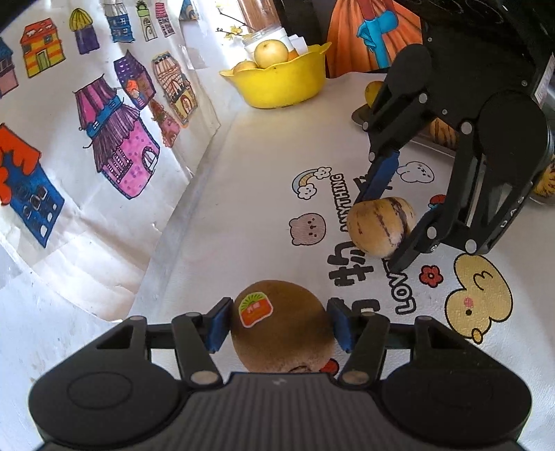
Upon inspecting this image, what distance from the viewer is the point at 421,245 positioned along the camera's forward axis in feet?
0.464

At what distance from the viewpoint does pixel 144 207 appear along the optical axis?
207 mm

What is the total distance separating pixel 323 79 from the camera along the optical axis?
42.2 cm

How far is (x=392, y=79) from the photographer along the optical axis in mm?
147

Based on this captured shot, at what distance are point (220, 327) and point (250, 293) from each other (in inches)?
1.06

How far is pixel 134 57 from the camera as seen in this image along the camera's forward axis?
188mm

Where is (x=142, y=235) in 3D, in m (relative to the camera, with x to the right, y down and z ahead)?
(-0.118, -0.005, 0.199)

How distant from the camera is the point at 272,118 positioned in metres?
0.420

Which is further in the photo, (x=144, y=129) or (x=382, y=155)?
(x=144, y=129)

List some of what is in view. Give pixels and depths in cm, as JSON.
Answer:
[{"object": "pale yellow melon pear", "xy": [381, 226], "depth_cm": 15.6}, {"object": "kiwi", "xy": [282, 326], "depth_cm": 12.0}, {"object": "pale round pear", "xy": [270, 53], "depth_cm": 32.1}, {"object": "yellow scalloped bowl", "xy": [281, 83], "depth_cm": 38.0}, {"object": "white printed tabletop", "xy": [243, 208], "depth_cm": 27.0}]

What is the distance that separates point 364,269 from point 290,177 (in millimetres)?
147

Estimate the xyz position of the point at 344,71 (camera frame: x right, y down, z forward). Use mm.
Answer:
(233, -608, 756)

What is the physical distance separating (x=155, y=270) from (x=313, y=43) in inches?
32.23

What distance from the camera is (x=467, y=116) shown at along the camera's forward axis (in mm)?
99

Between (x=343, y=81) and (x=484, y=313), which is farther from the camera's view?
(x=343, y=81)

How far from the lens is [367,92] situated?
30.6 cm

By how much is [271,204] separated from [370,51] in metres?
0.900

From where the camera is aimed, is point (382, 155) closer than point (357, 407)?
No
